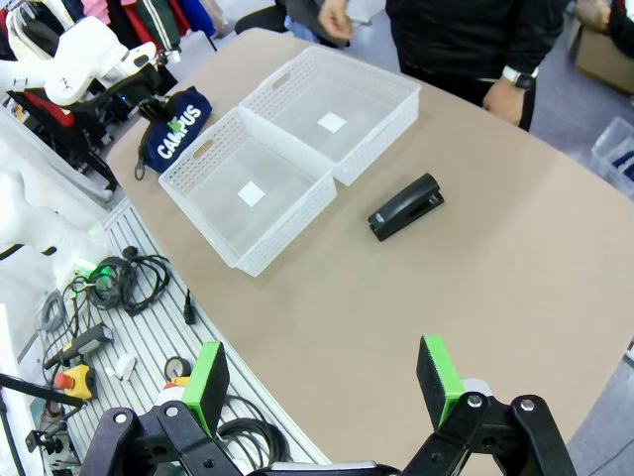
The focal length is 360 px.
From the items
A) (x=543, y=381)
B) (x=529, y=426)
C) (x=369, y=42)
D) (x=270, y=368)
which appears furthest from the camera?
(x=369, y=42)

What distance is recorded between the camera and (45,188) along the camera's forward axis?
1498 mm

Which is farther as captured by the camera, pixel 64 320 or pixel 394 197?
pixel 64 320

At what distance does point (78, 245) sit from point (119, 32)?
4.178 ft

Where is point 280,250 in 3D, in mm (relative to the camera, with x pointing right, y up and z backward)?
(-58, -9, -568)

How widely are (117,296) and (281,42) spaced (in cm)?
79.4

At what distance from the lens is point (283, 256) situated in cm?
57.1

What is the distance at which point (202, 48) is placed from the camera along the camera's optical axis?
8.988 ft

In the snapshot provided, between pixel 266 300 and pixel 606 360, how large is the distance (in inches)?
19.99

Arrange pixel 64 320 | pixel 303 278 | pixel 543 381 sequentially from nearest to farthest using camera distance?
pixel 543 381 < pixel 303 278 < pixel 64 320

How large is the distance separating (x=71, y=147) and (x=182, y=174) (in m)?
1.754

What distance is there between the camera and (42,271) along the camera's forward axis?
1757 millimetres

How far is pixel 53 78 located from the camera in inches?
19.44

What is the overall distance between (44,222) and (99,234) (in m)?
0.231

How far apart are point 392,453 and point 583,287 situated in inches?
13.57

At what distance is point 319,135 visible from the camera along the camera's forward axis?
2.175ft

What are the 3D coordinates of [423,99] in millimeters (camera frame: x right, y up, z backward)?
(202, 276, -630)

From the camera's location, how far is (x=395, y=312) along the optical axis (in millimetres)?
478

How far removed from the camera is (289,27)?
6.118 ft

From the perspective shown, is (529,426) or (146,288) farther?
(146,288)

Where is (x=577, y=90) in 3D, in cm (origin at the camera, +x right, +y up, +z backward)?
(149.4, 88.5, -155.0)

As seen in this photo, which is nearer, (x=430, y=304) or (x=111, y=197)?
(x=430, y=304)

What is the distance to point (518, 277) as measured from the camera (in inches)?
17.45
